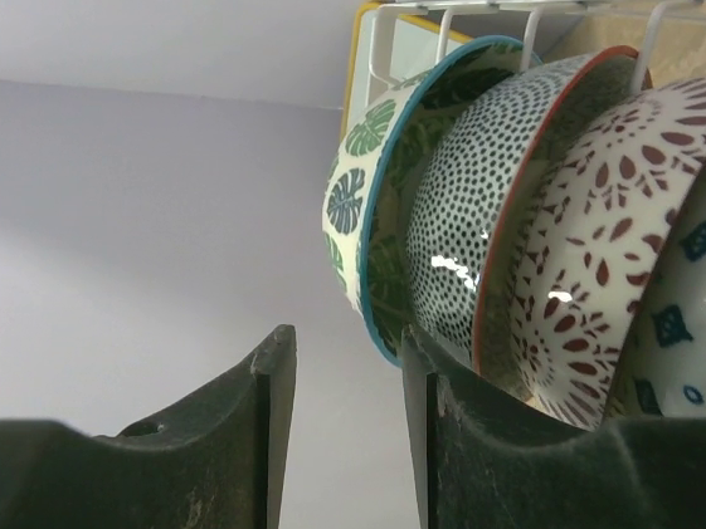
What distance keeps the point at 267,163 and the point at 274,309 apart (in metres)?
0.20

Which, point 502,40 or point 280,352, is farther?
point 502,40

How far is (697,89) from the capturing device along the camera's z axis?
0.376 ft

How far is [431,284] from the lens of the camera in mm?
145

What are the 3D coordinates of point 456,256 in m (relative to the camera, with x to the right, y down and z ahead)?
(0.028, -0.002, 0.134)

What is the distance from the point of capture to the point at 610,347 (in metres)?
0.10

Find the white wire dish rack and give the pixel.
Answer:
[444,14]

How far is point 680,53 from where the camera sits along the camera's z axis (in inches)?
12.81

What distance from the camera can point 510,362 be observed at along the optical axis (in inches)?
5.56

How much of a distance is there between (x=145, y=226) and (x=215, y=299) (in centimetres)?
13.7

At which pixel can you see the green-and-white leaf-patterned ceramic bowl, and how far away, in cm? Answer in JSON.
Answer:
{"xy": [351, 207], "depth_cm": 15.8}

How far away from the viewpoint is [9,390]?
2.092 ft

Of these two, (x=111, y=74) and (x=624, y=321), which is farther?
(x=111, y=74)

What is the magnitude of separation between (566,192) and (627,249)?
23 mm

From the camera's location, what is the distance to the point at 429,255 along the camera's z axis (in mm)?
144

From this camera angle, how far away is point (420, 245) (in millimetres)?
147

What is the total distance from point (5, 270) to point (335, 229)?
659 mm

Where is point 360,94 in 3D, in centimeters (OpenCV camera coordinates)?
(0.8, -18.1, 53.5)

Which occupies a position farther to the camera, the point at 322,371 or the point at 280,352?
the point at 322,371
